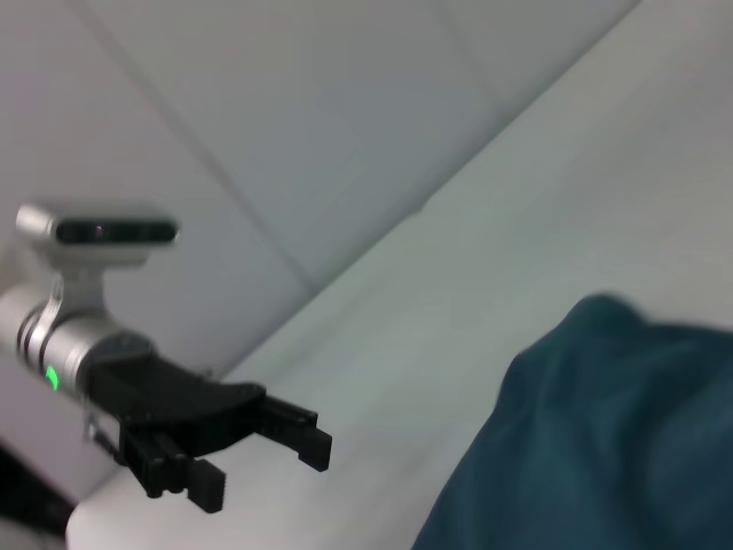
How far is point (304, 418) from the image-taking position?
1.323ft

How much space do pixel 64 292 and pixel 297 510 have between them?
25.2 cm

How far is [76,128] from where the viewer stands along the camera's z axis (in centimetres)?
76.9

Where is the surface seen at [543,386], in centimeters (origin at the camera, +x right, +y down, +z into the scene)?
(12.4, 8.0, 50.7)

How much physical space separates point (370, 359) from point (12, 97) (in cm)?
46.3

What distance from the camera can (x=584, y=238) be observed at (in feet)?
2.087

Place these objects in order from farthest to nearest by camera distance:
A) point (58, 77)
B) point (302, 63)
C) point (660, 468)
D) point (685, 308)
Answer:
point (302, 63)
point (58, 77)
point (685, 308)
point (660, 468)

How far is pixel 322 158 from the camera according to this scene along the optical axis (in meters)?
0.901

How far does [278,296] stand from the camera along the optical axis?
919 millimetres

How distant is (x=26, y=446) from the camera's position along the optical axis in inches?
32.45

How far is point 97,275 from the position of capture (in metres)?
0.493

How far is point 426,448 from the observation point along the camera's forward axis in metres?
0.534

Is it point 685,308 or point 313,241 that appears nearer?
point 685,308

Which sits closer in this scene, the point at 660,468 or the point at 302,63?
the point at 660,468

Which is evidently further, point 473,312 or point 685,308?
point 473,312

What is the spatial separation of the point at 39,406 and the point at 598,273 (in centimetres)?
64.2

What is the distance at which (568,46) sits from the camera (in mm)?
1022

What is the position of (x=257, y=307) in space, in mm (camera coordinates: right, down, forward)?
(-153, 40, 910)

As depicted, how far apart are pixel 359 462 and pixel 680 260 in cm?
29.9

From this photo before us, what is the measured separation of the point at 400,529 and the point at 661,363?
0.685 feet

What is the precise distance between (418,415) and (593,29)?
2.380 feet

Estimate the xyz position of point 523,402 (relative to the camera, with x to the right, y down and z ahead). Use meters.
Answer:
(0.109, 0.091, 0.506)

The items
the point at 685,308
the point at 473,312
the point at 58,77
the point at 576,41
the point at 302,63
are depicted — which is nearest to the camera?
the point at 685,308
